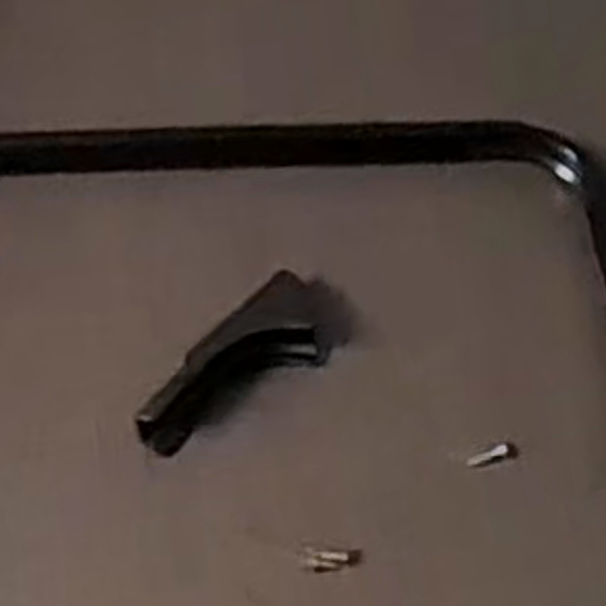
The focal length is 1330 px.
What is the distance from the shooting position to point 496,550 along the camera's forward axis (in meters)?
0.470

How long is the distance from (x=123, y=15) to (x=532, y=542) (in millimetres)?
302

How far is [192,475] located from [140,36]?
0.226 meters

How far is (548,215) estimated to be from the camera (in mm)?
535

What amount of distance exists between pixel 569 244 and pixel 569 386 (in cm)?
6.2

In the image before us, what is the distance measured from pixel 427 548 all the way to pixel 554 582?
4.5 centimetres

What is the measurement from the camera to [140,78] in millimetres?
588

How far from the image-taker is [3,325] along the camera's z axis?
49.2 cm

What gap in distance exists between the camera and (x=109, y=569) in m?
0.453

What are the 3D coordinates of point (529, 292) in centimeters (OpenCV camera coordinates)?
(8.8, -0.4, 51.7)

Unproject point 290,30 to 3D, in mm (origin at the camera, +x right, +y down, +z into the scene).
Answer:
(-6, -126, 607)

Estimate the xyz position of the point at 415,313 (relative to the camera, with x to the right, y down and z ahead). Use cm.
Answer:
(4.3, 0.4, 50.9)

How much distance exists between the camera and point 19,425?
47.6 cm

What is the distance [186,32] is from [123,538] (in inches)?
9.89

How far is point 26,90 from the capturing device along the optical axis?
57.5cm

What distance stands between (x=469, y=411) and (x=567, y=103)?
0.163m

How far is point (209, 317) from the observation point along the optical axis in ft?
1.638

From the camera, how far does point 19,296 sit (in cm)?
49.6
